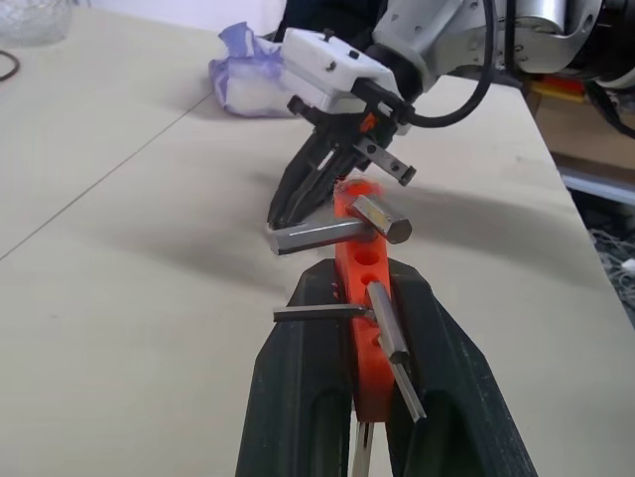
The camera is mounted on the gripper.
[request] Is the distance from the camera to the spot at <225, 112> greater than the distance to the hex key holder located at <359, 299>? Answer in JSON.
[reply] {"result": true}
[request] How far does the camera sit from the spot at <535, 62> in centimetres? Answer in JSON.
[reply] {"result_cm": 25.7}
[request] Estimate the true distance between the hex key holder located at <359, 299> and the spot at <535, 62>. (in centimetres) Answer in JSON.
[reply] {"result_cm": 26.3}
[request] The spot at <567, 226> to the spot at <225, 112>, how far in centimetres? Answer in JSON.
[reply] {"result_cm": 33.8}
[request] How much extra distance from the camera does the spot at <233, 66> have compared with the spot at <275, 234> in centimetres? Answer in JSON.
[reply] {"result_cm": 28.9}
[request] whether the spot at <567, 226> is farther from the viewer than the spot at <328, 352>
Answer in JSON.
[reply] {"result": true}
